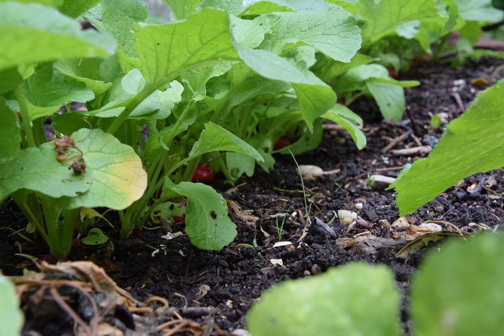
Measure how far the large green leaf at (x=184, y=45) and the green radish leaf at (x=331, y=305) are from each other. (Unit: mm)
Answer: Looks like 166 millimetres.
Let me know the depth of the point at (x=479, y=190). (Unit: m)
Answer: 0.543 metres, roughly.
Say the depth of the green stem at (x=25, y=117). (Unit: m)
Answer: I'd estimate 0.375 metres.
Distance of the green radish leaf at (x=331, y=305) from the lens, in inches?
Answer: The camera is 11.3 inches from the green radish leaf at (x=331, y=305).
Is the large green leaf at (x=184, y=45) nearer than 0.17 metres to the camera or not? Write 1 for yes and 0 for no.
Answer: 0
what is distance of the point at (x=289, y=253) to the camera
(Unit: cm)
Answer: 45.1 centimetres or so.
